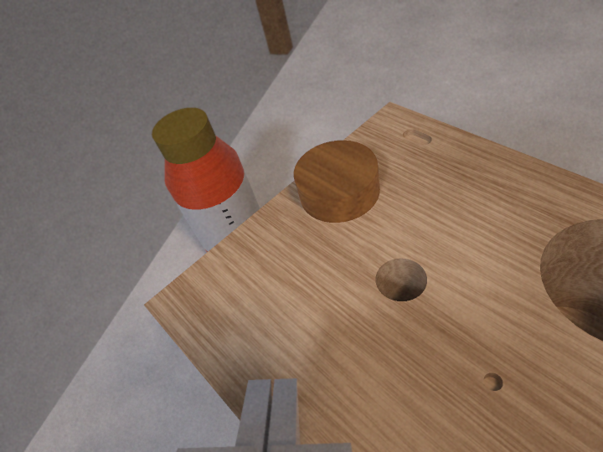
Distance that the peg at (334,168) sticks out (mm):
15 mm
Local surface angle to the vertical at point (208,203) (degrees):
1°
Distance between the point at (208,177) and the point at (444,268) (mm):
129 mm
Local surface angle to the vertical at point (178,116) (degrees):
90°
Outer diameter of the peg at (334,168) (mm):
38 mm
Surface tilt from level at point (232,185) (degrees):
90°
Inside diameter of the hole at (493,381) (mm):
6 mm
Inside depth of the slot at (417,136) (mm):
4 mm
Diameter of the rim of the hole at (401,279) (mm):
20 mm
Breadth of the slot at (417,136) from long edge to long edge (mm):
8 mm
